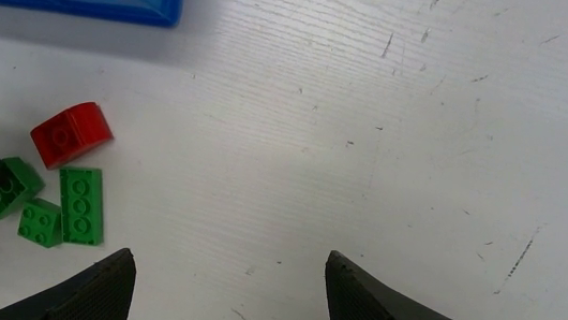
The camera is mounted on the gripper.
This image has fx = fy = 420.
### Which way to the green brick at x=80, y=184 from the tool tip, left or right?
That's left.

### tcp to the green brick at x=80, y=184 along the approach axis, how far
Roughly 156 mm ahead of the tips.

